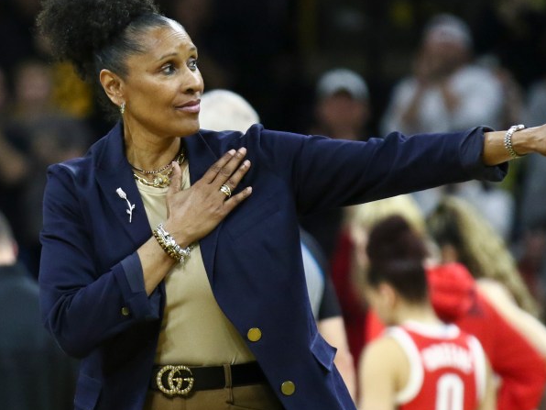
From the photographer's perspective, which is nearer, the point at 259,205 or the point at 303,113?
the point at 259,205

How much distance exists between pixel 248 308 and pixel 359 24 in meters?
18.9

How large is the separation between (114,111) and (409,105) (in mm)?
12295

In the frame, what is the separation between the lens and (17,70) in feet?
72.0

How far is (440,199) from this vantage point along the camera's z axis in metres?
12.9

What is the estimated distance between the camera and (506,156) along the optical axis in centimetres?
657

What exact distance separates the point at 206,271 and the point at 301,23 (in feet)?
57.6

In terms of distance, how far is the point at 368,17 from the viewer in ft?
80.5

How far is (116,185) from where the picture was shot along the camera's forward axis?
7136mm

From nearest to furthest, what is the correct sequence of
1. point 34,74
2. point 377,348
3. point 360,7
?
point 377,348
point 34,74
point 360,7

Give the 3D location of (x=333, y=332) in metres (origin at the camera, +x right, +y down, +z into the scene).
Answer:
(0.20, 0.43, 9.97)

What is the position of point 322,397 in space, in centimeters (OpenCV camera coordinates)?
(12, 45, 689)

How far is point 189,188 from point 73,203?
0.30 m

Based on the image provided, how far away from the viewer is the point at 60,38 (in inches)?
289

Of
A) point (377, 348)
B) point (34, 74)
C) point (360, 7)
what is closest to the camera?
point (377, 348)

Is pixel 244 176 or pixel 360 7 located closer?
pixel 244 176

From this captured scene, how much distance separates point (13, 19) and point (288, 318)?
52.2 ft

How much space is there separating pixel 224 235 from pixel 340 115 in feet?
39.3

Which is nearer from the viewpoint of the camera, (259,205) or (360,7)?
(259,205)

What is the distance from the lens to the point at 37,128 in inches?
801

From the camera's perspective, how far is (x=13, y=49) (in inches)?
876

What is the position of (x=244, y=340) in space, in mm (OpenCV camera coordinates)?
(-68, 317, 6854)

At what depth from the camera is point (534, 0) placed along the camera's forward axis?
2113cm
